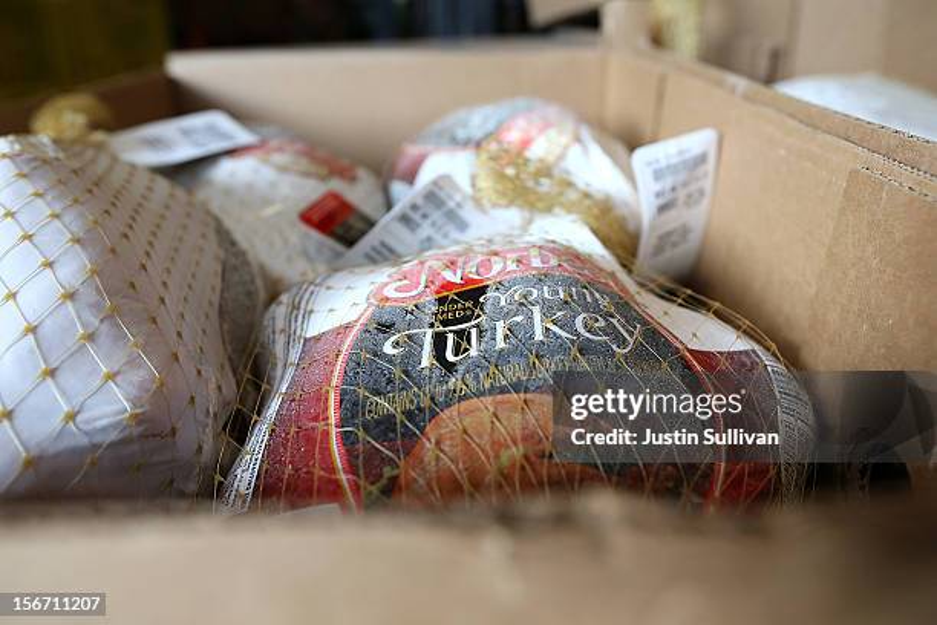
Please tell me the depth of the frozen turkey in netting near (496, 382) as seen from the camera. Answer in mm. Its depth is about 464 mm.
